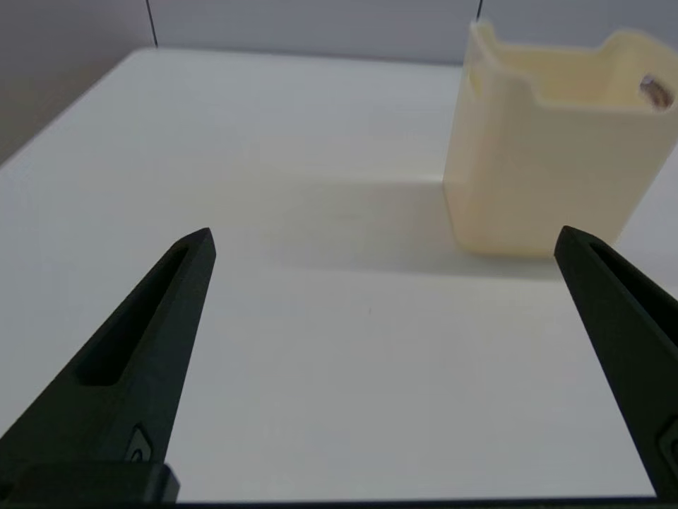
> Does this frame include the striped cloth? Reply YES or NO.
NO
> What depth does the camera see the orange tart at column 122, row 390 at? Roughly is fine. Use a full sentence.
I can't answer that: there isn't an orange tart in the photo.
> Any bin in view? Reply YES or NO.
YES
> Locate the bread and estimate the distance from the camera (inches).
I can't find the bread in this picture.
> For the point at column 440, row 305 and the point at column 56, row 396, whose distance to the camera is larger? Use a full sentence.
Of the point at column 440, row 305 and the point at column 56, row 396, the more distant from the viewpoint is the point at column 440, row 305.
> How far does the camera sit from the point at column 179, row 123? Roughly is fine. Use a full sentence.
The distance between the lens and the point at column 179, row 123 is 17 inches.
